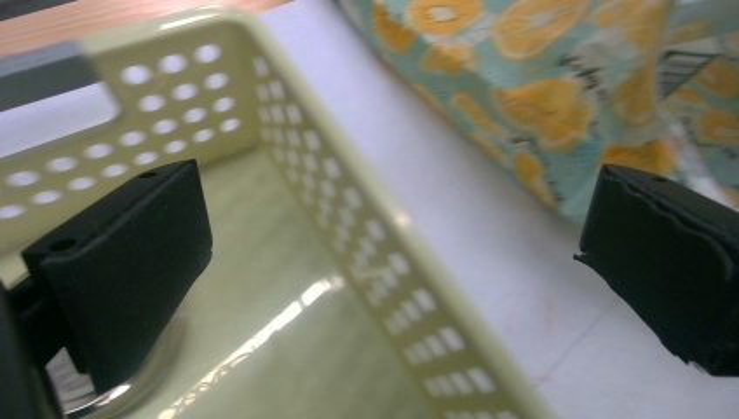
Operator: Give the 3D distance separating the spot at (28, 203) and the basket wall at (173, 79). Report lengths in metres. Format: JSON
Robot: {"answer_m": 0.088}
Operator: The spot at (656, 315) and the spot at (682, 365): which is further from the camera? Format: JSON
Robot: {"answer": "spot at (682, 365)"}
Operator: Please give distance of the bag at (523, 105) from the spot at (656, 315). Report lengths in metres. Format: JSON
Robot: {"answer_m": 0.143}
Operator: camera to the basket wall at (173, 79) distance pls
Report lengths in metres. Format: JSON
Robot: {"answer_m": 0.167}
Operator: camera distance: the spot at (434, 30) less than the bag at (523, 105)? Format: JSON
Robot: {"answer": false}
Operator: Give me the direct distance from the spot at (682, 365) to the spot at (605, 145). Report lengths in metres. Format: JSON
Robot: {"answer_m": 0.133}
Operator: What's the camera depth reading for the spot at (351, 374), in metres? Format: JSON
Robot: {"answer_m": 0.176}
